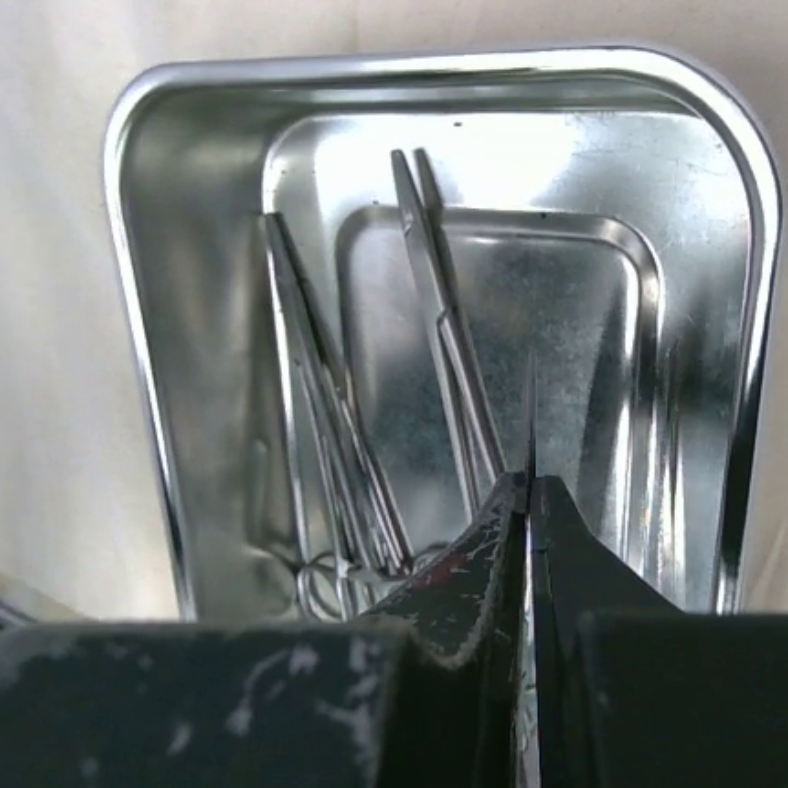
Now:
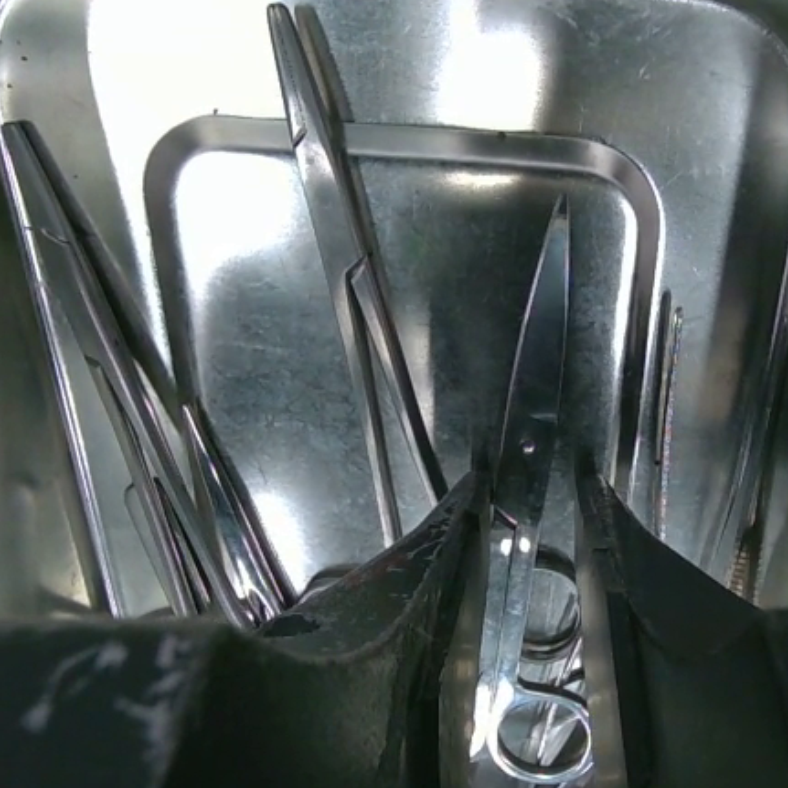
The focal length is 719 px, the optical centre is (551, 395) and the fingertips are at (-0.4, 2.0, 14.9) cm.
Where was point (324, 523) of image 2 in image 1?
[428, 496]
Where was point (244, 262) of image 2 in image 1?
[389, 300]
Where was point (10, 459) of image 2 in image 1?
[252, 423]
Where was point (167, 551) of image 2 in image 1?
[333, 504]
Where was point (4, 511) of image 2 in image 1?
[247, 456]
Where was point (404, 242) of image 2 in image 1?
[481, 290]
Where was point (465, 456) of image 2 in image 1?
[519, 453]
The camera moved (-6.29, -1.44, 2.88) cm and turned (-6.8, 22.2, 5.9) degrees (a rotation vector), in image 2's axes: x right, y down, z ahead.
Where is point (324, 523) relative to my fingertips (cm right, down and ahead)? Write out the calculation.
Same point in image 1: (428, 496)
Lens distortion: small
Corrected for the turn = (428, 496) rotated by (6.8, -22.2, -5.9) degrees = (116, 448)
Disparity in x = 116 - 324 = -208 px
Pixels from centre = 116 - 551 = -435 px
Depth = (focal length * move right - pixels from centre * move ahead) / disparity = (719 * (-6.29) - (-435) * 2.88) / (-208) = (-4522.51 - (-1252.8)) / (-208) = -3269.71 / (-208) = 15.7 cm
Right of the camera = (x - centre x) * depth / focal length = (324 - 551) * 15.7 / 719 = -5.0 cm
Down from the camera = (y - centre y) * depth / focal length = (523 - 395) * 15.7 / 719 = 2.8 cm
From the fingertips = (right, down, depth) - fingertips = (-5.0, 2.8, 15.7) - (-0.4, 2.0, 14.9) = (-4.6, 0.8, 0.8) cm
Would closing now pinch that exact spot? maybe
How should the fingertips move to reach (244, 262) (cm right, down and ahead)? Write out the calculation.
Same point in image 1: (389, 300)
Lens distortion: small
Corrected for the turn = (389, 300) rotated by (6.8, -22.2, -5.9) degrees = (24, 221)
Disparity in x = 24 - 244 = -220 px
Pixels from centre = 24 - 551 = -527 px
Depth = (focal length * move right - pixels from centre * move ahead) / disparity = (719 * (-6.29) - (-527) * 2.88) / (-220) = (-4522.51 - (-1517.76)) / (-220) = -3004.75 / (-220) = 13.7 cm
Right of the camera = (x - centre x) * depth / focal length = (244 - 551) * 13.7 / 719 = -5.8 cm
Down from the camera = (y - centre y) * depth / focal length = (262 - 395) * 13.7 / 719 = -2.5 cm
From the fingertips = (right, down, depth) - fingertips = (-5.8, -2.5, 13.7) - (-0.4, 2.0, 14.9) = (-5.4, -4.5, -1.2) cm
Would closing now pinch that exact spot? no
